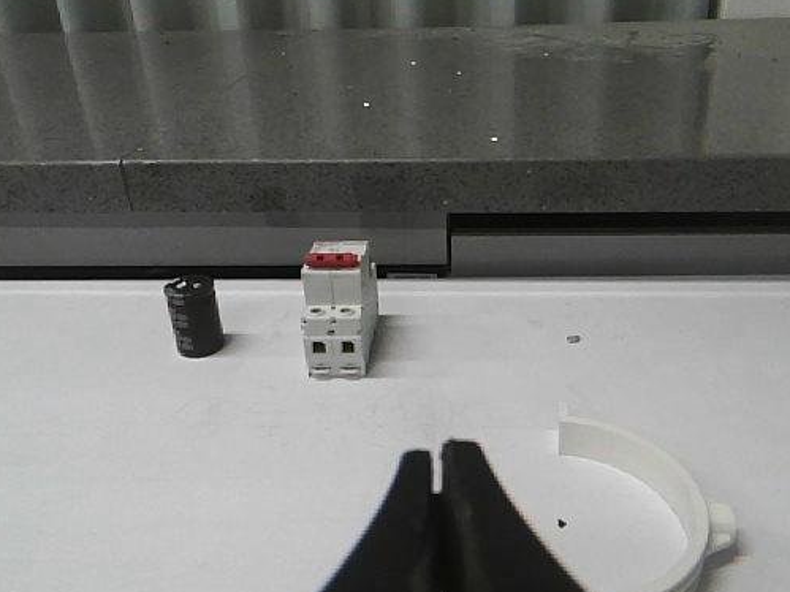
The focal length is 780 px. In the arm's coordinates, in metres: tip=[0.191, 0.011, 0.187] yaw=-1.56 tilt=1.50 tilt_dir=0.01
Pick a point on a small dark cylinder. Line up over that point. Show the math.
Small dark cylinder: at (190, 295)
Where the gripper would land: below the image
Error right in the image ~ -0.159 m
Error up in the image ~ 0.346 m
Image right, in the arm's axes = (cos(yaw), sin(yaw)) = (cos(-1.56), sin(-1.56)) = (0.011, -1.000)
Image up, in the arm's axes = (-sin(yaw), cos(yaw)) = (1.000, 0.011)
Move = error right * image right + error up * image up = -0.159 * (0.011, -1.000) + 0.346 * (1.000, 0.011) = (0.344, 0.163) m
Target = tip + move = (0.191, 0.011) + (0.344, 0.163) = (0.535, 0.174) m
Length of the move = sqrt(0.344**2 + 0.163**2) = 0.381 m
Lined up before the move (within 0.02 m)? 0.381 >= 0.02, so no
